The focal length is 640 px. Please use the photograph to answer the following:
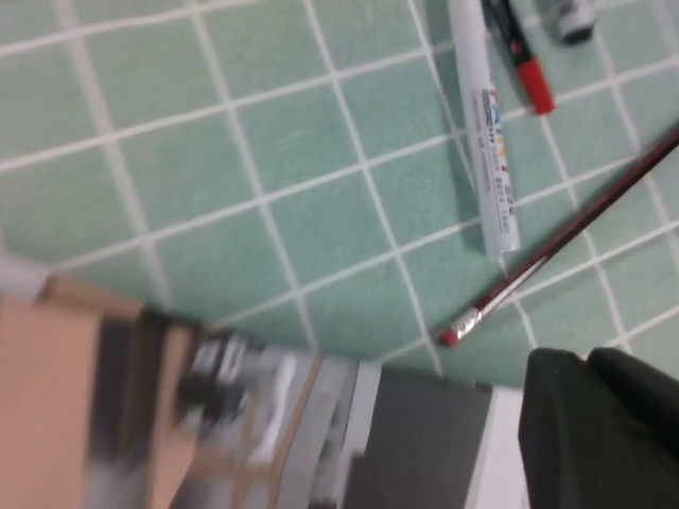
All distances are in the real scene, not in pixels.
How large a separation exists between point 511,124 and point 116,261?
18.5cm

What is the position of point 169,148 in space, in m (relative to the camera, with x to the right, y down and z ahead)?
(-0.063, -0.044, 0.250)

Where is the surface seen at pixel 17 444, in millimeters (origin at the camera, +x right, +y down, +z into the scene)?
(-101, 58, 208)

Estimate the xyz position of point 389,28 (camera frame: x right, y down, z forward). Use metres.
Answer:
(0.025, -0.105, 0.288)

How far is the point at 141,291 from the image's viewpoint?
242 mm

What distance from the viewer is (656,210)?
0.320 metres

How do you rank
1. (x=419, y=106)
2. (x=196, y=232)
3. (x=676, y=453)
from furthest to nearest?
(x=419, y=106), (x=196, y=232), (x=676, y=453)

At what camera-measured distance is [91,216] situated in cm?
23.9

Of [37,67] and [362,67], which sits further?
[362,67]

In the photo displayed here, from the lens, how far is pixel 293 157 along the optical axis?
265mm

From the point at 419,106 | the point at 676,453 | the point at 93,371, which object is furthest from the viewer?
the point at 419,106

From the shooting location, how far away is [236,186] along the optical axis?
0.841 ft

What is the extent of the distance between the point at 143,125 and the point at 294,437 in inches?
5.17

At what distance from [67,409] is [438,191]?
0.562ft

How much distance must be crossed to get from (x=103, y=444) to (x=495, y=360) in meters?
0.163

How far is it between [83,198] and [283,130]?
8.3 cm

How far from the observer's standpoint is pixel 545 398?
0.336 feet

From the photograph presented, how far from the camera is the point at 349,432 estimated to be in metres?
0.243

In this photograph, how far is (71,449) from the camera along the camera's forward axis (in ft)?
0.698

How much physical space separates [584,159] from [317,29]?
0.458ft

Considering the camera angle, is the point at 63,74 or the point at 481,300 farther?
the point at 481,300

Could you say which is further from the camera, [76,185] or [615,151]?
[615,151]

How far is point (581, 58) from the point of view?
314 mm
